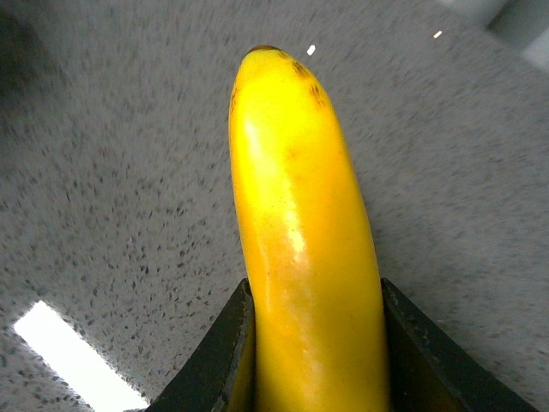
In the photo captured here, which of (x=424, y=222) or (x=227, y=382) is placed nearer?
(x=227, y=382)

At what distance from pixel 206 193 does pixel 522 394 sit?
161 mm

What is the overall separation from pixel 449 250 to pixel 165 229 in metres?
0.13

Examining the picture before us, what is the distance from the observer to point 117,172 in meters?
0.16

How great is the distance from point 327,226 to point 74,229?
121mm

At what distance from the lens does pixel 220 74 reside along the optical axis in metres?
0.18

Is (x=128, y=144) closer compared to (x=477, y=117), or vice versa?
(x=128, y=144)

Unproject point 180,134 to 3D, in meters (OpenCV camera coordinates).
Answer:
(-0.047, -0.038, 0.169)

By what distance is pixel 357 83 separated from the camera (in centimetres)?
19.2

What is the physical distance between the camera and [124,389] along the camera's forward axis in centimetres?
12.8

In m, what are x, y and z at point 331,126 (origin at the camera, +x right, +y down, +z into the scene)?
(0.014, -0.021, 0.086)

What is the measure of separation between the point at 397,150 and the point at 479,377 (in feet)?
0.44

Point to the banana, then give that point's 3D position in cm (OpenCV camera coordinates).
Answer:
(305, 248), at (0.7, 0.9, 7.7)

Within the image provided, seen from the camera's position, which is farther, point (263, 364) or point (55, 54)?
point (55, 54)

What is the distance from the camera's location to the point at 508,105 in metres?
0.20

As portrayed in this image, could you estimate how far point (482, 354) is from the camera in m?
0.15

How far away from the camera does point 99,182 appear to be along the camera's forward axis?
0.513 feet

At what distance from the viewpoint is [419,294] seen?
153 mm
